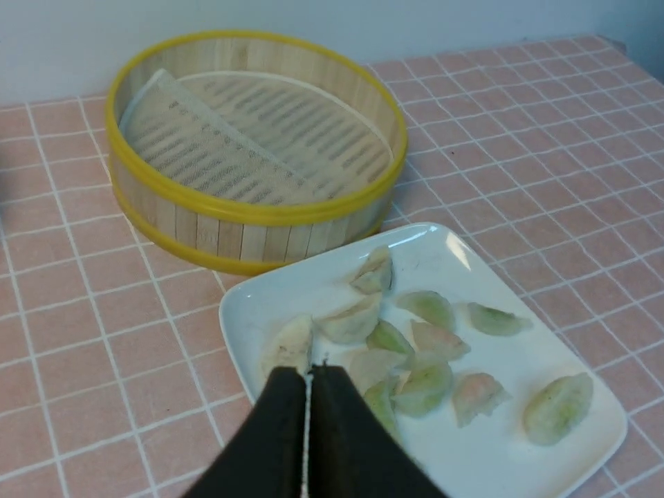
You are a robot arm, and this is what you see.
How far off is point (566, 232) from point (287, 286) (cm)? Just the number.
29.3
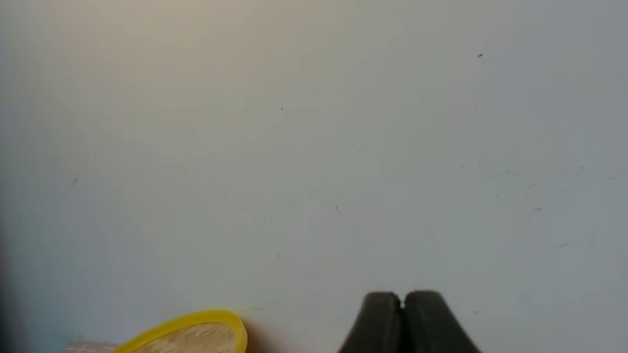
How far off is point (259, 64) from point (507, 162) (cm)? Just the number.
23.9
